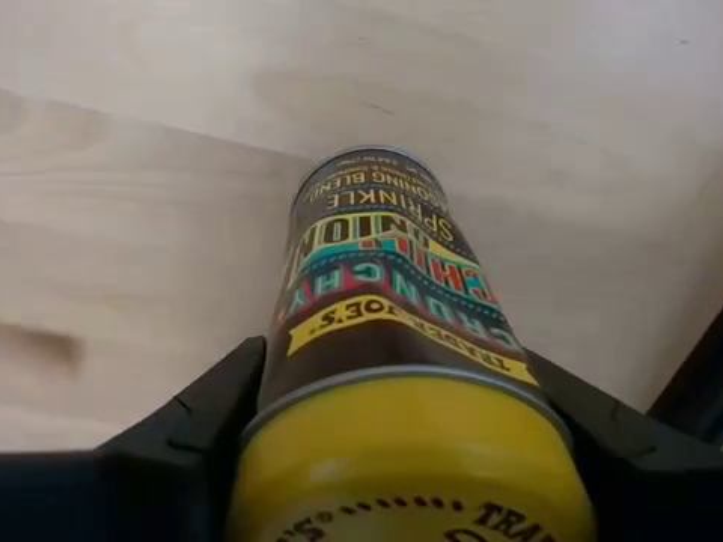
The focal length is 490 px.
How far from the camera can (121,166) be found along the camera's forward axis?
0.160 m

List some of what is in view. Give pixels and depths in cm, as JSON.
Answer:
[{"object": "yellow-lidded jar", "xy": [398, 378], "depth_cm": 5.7}]

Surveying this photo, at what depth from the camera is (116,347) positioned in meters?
0.196

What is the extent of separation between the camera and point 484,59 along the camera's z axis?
149 millimetres

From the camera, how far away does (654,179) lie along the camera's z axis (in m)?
0.170

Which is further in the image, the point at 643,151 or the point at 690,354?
the point at 690,354

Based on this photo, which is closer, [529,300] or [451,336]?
[451,336]

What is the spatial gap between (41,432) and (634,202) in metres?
0.268

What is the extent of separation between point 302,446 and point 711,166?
176 millimetres

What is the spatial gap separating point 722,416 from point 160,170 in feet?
0.772

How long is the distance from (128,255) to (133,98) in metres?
0.057

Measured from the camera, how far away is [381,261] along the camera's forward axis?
0.270 ft

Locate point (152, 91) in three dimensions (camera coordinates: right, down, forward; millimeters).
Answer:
(-66, -56, 149)

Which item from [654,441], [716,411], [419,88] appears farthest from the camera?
[716,411]

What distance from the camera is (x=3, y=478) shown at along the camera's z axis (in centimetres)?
3.4

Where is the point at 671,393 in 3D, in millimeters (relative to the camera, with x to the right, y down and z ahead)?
(132, 53, 214)

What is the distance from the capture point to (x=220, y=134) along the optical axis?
0.156 meters

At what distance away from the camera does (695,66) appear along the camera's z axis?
152 mm
